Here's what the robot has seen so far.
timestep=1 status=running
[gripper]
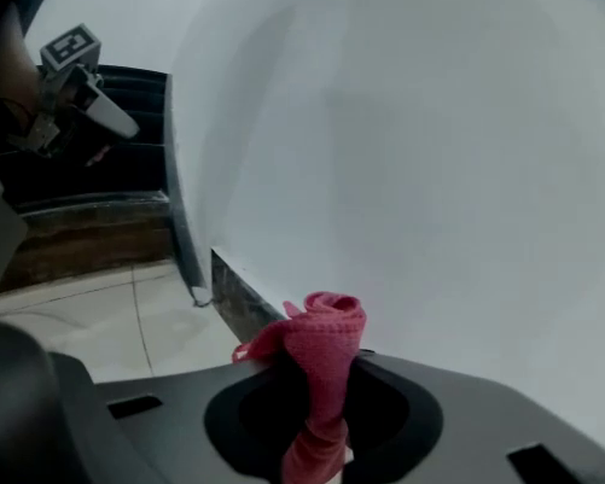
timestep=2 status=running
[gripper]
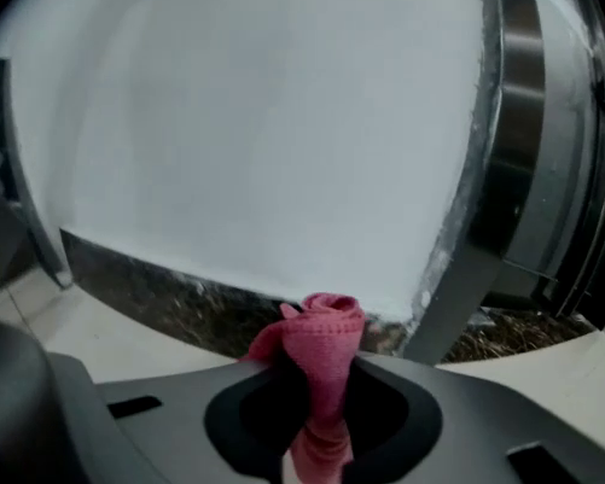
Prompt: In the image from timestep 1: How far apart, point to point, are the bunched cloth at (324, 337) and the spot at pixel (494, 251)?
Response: About 11.6 centimetres.

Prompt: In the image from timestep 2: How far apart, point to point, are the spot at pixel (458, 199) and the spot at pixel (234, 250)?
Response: About 24.7 centimetres.

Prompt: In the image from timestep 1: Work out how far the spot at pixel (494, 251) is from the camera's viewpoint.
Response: About 7.7 centimetres.

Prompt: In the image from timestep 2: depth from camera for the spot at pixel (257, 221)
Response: About 18.6 centimetres.

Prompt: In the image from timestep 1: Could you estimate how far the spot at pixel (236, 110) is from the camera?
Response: About 26.1 centimetres.

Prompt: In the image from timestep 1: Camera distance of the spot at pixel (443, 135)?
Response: About 9.3 centimetres.

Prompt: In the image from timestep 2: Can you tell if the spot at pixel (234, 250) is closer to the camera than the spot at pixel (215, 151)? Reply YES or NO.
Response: NO.

